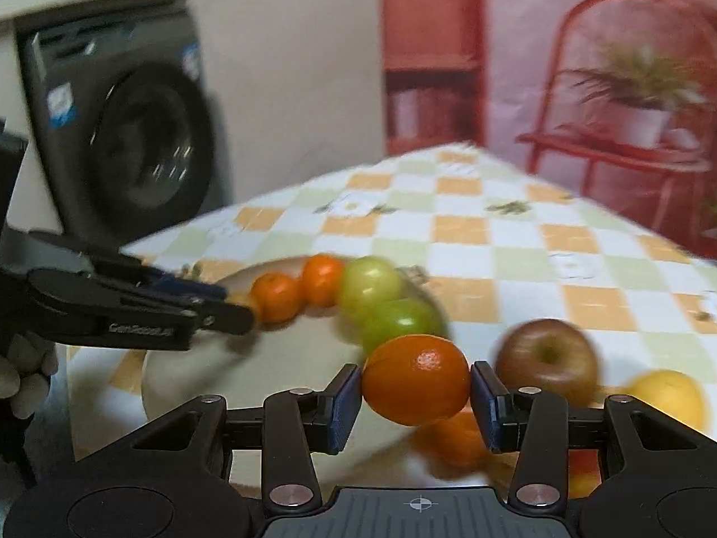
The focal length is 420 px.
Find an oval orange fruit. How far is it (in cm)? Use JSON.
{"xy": [414, 376], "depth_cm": 13.1}
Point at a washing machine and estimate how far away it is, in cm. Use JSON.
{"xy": [124, 128], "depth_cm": 89.7}
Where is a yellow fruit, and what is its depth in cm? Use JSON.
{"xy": [670, 392], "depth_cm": 17.3}
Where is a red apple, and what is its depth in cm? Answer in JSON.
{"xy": [545, 353], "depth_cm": 19.8}
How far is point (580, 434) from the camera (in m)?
0.09
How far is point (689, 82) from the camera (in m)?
0.67
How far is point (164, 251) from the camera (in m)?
0.38
